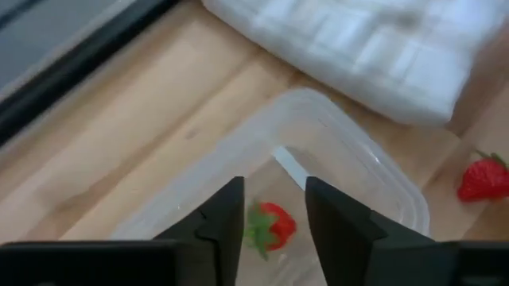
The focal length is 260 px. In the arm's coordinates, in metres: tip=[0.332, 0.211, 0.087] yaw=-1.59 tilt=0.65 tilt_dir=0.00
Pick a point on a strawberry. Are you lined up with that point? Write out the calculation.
Strawberry: at (270, 226)
Going straight down, the gripper lands at: (272, 204)
Gap right in the picture ≈ -0.002 m
Gap up in the picture ≈ -0.016 m
Picture right, in the arm's axes = (cos(yaw), sin(yaw)) = (cos(-1.59), sin(-1.59)) = (-0.019, -1.000)
Picture up, in the arm's axes = (-sin(yaw), cos(yaw)) = (1.000, -0.019)
Move = gap right * picture right + gap up * picture up = -0.002 * (-0.019, -1.000) + (-0.016) * (1.000, -0.019) = (-0.016, 0.002) m
Goal = tip + move = (0.332, 0.211) + (-0.016, 0.002) = (0.316, 0.213) m
Distance to move = sqrt((-0.016)^2 + 0.002^2) = 0.016 m
Lined up (within 0.02 m)? 0.016 < 0.02, so yes
